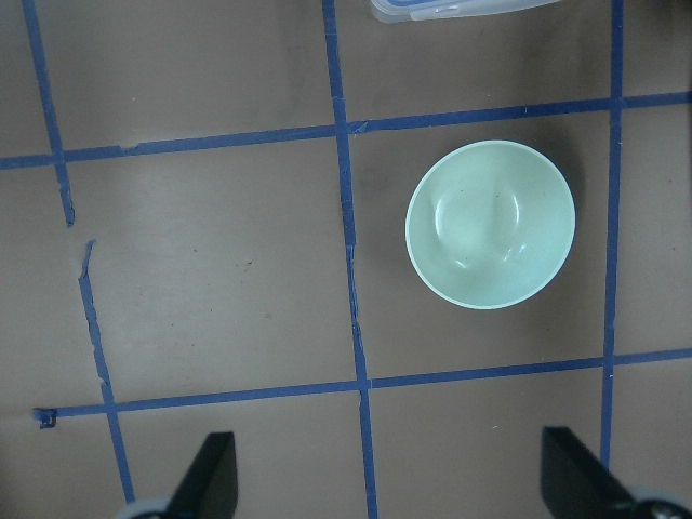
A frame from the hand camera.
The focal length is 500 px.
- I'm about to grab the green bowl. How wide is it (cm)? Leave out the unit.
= 13.5
